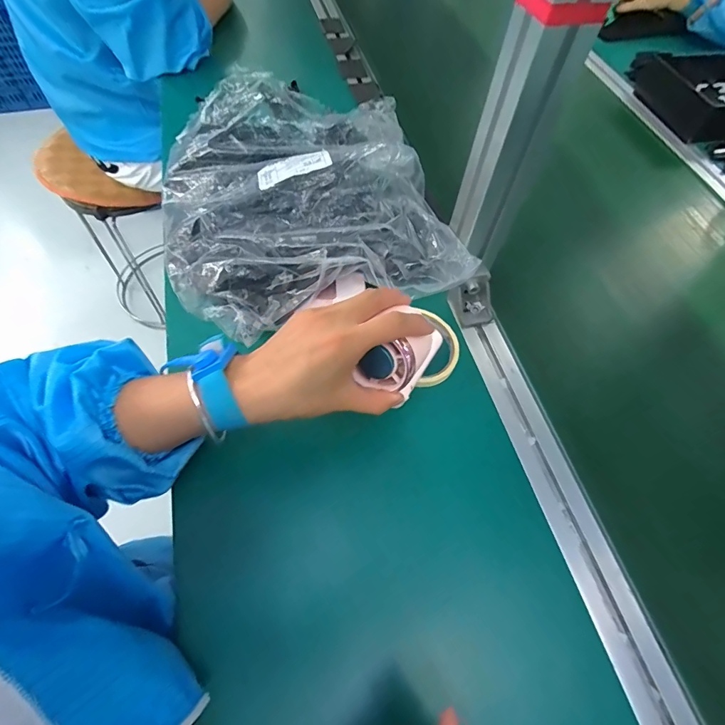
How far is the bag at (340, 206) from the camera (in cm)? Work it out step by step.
Endpoints: (166, 259), (479, 261)
Actual span ≈ 35.0 cm
Apparent span = √((479 - 166)² + (261 - 259)²) = 313 px
Focal length ≈ 410 px
Depth = focal length × actual span / apparent span = 410 × 35.0 / 313 = 45.8 cm
